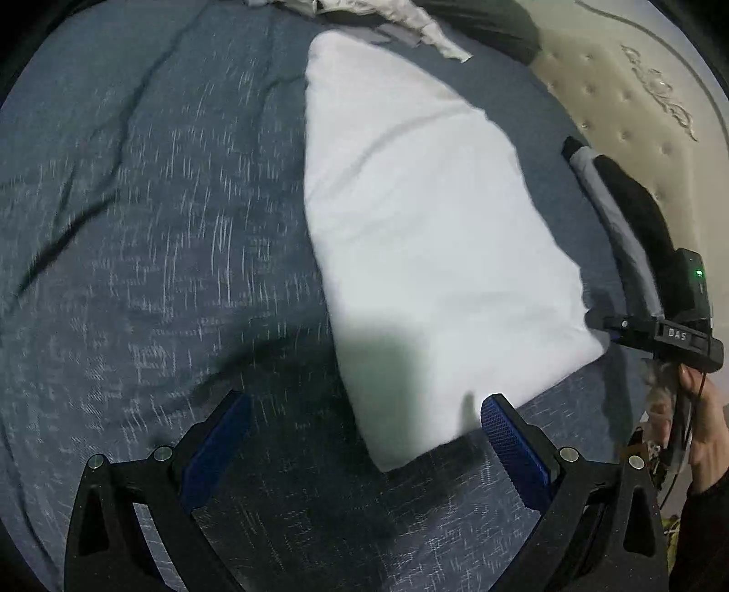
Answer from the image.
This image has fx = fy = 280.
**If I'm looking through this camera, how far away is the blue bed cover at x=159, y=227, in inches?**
about 5.2 inches

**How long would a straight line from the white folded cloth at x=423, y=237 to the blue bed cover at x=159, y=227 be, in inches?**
about 6.7 inches

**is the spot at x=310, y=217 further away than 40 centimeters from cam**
no

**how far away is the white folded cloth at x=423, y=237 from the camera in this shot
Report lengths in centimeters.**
about 18.4 centimeters

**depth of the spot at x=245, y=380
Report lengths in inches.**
about 5.2 inches

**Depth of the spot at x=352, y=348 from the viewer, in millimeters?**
about 147 millimeters

